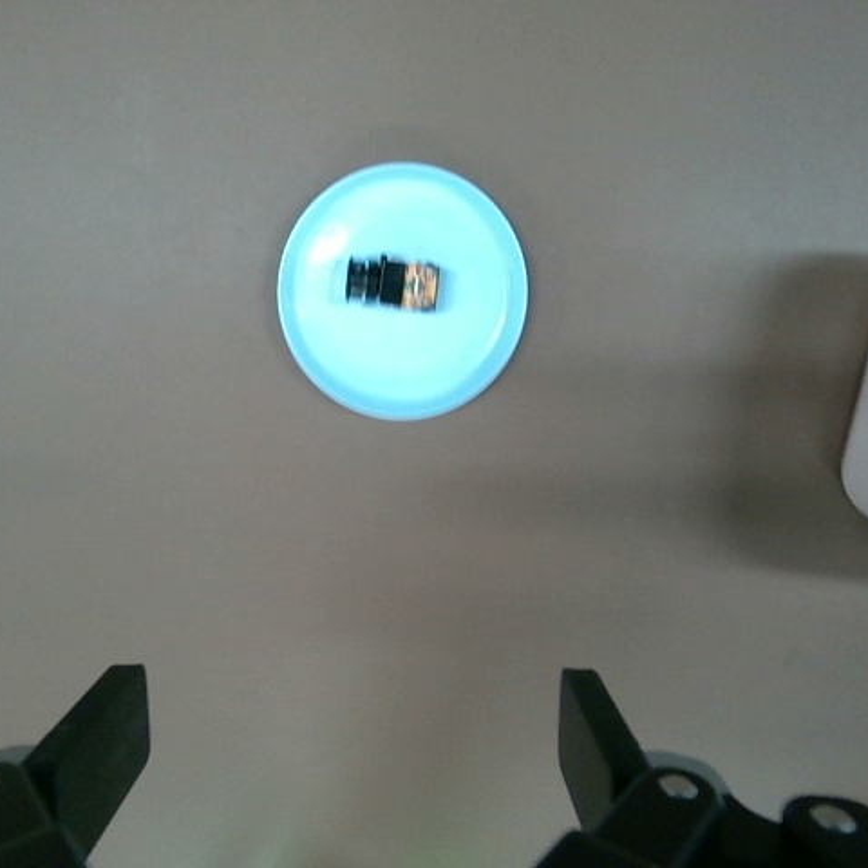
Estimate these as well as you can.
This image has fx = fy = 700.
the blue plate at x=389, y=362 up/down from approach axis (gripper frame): up by 4 in
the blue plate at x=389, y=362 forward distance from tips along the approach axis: 15 in
